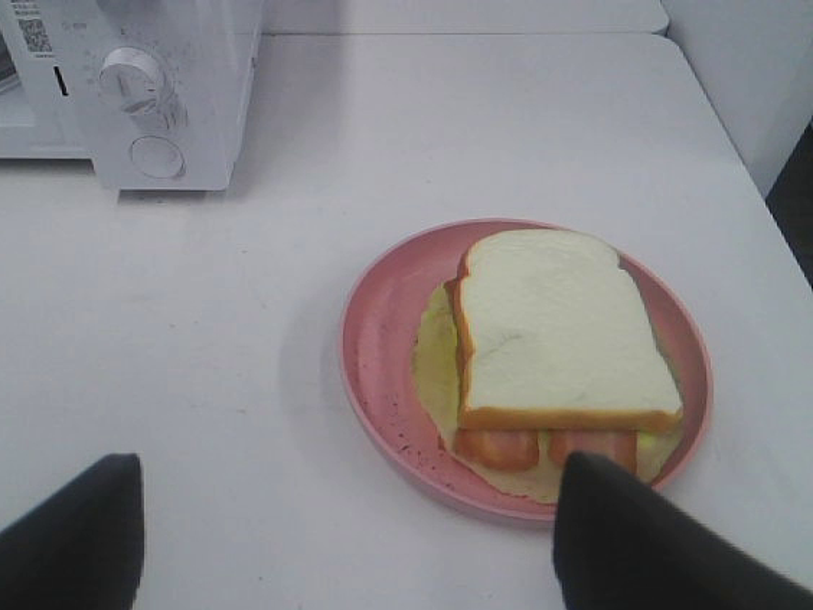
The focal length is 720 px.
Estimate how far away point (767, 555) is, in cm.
36.8
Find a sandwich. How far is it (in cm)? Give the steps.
Pixel: (539, 364)
Endpoints: (429, 416), (649, 324)
Size in the image = √((649 − 429)² + (416 − 324)²) = 238 px
Physical size ≈ 12.8 cm
Depth = focal length × physical size / size in the image = 720 × 12.8 / 238 = 38.7 cm
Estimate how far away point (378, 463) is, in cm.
40.0
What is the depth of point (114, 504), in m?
0.104
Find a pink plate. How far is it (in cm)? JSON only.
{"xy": [388, 299], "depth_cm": 46.2}
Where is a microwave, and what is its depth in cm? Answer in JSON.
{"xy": [136, 87], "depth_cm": 43.7}
